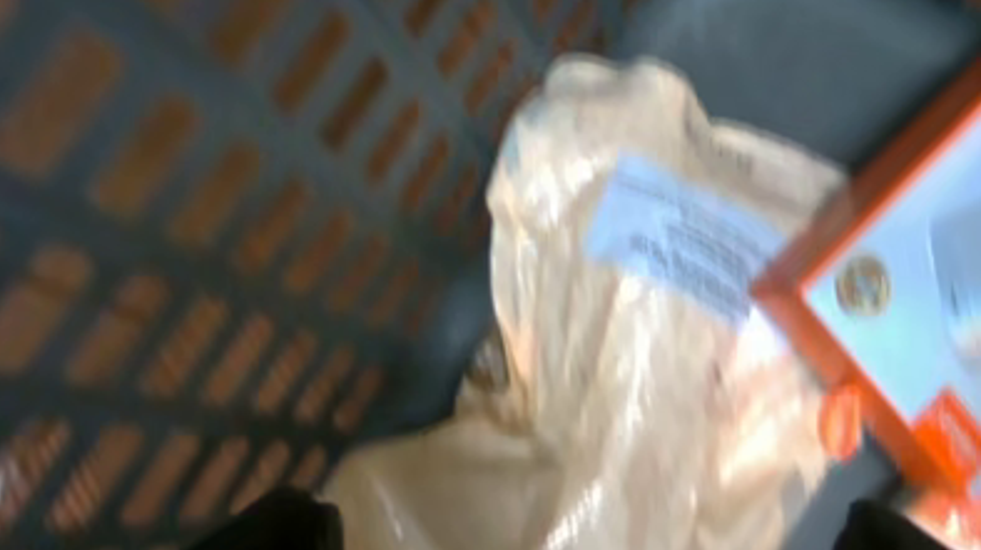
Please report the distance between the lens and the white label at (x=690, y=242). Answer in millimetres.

I'd estimate 240 mm.

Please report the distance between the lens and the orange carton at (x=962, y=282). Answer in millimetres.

I'd estimate 218 mm.

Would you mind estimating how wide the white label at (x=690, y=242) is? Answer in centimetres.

Approximately 3.1 cm.

